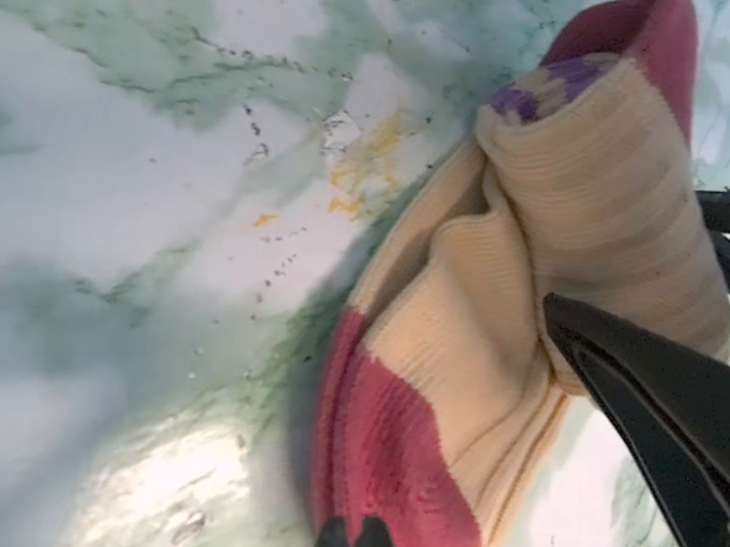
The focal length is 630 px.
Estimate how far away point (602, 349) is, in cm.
15.4
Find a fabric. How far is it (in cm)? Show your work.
Location: (558, 205)
Endpoints: (313, 515), (688, 146)
Apparent size = sqrt((688 - 313)**2 + (515 - 146)**2) = 526 px
Physical size ~ 11.9 cm
Depth = focal length * physical size / apparent size = 630 * 11.9 / 526 = 14.3 cm
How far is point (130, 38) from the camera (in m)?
0.120
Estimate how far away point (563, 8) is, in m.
0.216
